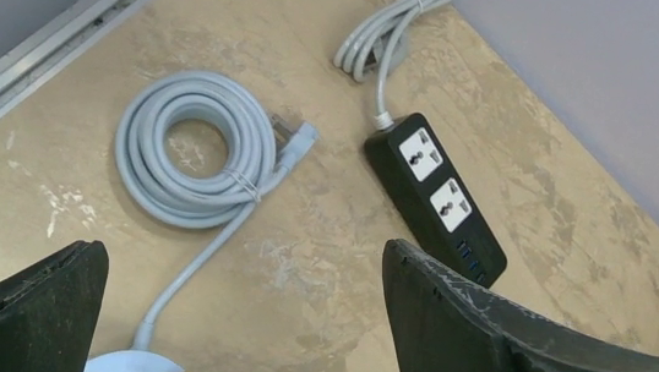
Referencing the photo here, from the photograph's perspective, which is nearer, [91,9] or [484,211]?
[91,9]

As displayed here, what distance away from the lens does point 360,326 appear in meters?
0.426

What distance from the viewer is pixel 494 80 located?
56.9 centimetres

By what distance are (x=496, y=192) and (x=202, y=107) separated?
30.3 cm

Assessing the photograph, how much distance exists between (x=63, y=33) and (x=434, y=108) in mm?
336

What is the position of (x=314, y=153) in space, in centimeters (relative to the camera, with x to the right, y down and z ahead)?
(-1.4, -2.7, 44.2)

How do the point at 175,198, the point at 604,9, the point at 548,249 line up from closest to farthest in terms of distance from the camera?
the point at 175,198, the point at 604,9, the point at 548,249

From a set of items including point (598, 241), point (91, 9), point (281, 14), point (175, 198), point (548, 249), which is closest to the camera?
point (175, 198)

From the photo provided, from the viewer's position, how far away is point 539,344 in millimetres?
80

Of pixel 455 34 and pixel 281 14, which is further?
pixel 455 34

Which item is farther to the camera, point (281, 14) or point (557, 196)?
point (557, 196)

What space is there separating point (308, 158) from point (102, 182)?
6.50 inches

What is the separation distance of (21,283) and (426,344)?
0.084 m

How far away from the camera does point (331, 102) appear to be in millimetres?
462

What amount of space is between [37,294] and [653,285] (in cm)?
65.7

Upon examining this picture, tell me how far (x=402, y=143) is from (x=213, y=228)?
164mm

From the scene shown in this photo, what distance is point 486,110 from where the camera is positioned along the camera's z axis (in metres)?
0.553

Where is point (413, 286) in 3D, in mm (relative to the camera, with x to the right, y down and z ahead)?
(18, 23, 122)

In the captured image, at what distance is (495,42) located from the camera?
0.578 metres

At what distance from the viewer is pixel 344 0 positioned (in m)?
0.497

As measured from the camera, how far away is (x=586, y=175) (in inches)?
23.68

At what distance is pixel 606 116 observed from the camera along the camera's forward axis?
57.5cm

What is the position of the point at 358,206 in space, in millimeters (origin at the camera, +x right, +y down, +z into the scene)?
(22, 17, 451)
